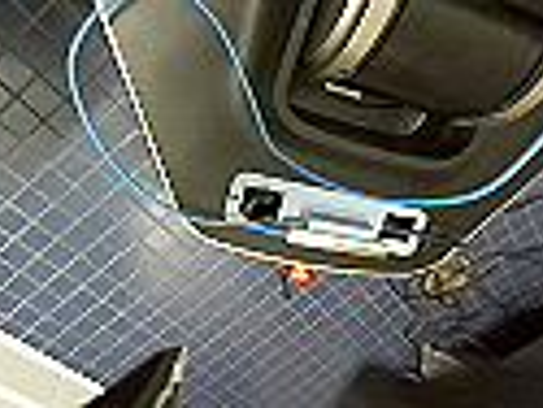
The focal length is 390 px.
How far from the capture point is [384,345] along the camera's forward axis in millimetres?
1075

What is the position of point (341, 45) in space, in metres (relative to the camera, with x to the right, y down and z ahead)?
(0.047, -0.109, 0.277)

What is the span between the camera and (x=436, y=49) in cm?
28.5

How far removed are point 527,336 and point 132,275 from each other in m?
1.161

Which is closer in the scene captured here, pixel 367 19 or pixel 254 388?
pixel 367 19

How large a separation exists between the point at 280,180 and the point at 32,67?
1.501 ft

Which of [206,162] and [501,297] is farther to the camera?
[501,297]

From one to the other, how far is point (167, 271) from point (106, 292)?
131mm

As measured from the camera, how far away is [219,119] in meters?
0.345

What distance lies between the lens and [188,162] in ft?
1.149

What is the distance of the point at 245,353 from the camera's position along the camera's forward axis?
945 mm

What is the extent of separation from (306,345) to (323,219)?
0.697 meters

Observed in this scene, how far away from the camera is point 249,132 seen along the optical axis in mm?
356

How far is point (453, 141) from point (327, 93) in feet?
0.443

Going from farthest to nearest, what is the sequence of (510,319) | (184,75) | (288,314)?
(510,319)
(288,314)
(184,75)

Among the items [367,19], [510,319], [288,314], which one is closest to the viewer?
[367,19]

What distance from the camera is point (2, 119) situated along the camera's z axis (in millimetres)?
586

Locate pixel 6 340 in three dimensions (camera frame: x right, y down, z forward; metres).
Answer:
(-0.541, 0.280, 0.743)

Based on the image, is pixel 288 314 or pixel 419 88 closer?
pixel 419 88

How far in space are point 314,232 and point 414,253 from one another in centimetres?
15.2

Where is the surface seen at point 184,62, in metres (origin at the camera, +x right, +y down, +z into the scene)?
(-0.072, -0.117, 0.321)

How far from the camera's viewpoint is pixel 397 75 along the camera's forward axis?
299 mm

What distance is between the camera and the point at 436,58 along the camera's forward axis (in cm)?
28.9
